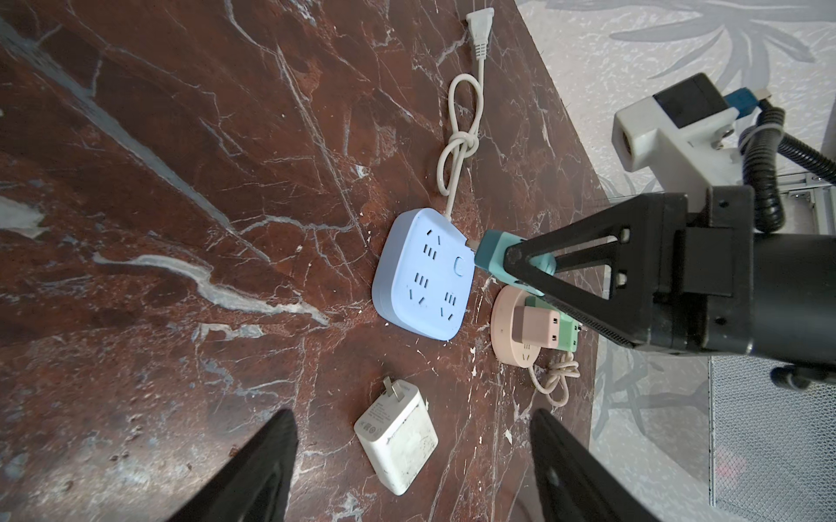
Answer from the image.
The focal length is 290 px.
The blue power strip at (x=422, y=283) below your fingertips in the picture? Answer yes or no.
No.

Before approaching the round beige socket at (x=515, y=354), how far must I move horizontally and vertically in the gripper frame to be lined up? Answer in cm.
You'd move 12.6 centimetres right and 17.3 centimetres down.

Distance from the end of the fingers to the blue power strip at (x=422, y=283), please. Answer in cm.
Roughly 15.8 centimetres.

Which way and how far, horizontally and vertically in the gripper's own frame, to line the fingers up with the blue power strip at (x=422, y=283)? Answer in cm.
It's 0.8 centimetres right and 4.1 centimetres down in the gripper's frame.

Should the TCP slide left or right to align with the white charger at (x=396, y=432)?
Left, that's it.

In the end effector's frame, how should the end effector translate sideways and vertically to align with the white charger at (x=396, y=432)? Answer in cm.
To line the gripper up with the white charger at (x=396, y=432) in its own frame, it should move 1.3 centimetres left and 12.5 centimetres down.

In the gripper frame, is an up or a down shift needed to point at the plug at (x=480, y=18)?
For pointing at the plug at (x=480, y=18), the required vertical shift in the tool frame is up.

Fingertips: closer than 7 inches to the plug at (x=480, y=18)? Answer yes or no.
no

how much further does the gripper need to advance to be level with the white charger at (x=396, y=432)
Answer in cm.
Roughly 8.6 centimetres ahead of the tips.

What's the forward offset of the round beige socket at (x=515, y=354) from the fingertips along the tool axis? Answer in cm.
21.4 centimetres more.

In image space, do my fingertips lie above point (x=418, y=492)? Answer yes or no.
Yes.

